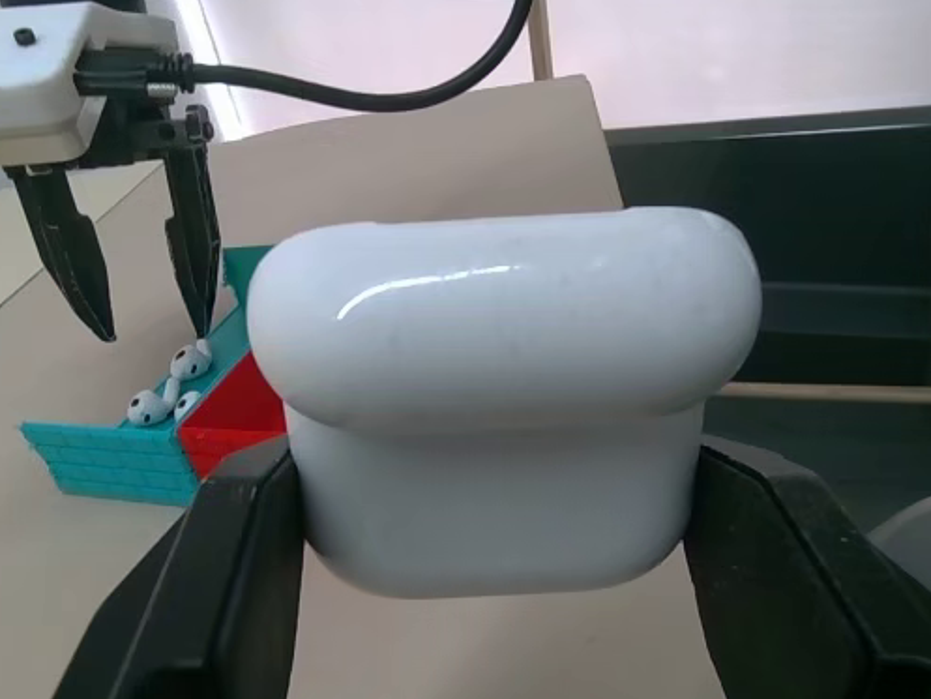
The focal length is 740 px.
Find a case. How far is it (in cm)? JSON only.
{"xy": [504, 405], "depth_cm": 7.3}
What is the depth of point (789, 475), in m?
0.08
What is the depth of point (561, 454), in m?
0.08
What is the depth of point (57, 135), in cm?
19.7
